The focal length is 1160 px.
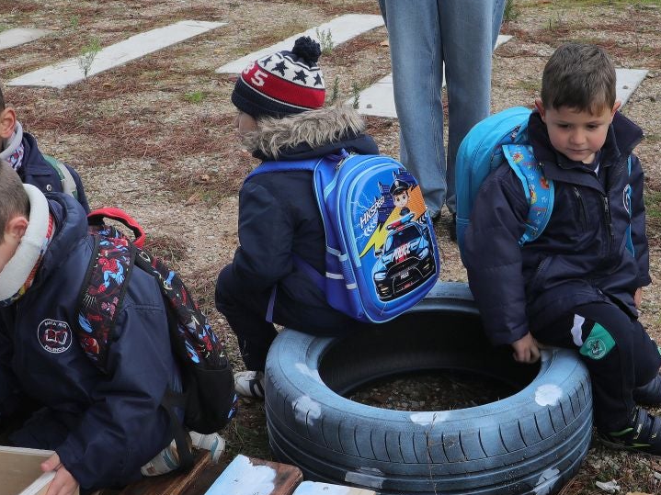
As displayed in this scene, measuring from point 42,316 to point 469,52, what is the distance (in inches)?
87.8

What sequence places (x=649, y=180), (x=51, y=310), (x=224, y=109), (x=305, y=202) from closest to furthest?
(x=51, y=310) < (x=305, y=202) < (x=649, y=180) < (x=224, y=109)

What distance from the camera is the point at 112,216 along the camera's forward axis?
126 inches

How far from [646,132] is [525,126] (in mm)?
2714

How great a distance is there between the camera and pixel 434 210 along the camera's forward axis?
4659mm

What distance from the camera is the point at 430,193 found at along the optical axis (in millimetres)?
4576

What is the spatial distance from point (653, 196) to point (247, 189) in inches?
96.2

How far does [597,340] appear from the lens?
10.1ft

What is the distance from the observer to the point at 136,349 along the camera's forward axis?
271 cm

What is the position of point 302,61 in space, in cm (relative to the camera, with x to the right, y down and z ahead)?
(-8, -52, 327)

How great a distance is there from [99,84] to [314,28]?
5.61 feet

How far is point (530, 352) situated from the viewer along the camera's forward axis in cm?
311

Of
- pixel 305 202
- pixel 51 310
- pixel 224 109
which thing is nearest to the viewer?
pixel 51 310

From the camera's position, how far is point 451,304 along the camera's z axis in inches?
137

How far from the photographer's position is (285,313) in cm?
331

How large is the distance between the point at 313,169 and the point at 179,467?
0.87 m

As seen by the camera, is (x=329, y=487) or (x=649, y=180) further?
(x=649, y=180)

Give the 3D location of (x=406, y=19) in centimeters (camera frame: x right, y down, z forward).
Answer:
(29, -85, 432)

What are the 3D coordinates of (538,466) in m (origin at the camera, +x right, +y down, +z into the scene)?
(0.52, 0.55, 2.91)

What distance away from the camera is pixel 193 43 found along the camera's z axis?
7864 millimetres

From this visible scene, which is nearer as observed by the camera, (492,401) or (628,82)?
(492,401)

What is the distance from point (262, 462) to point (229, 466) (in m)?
0.08

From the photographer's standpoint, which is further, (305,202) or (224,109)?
(224,109)
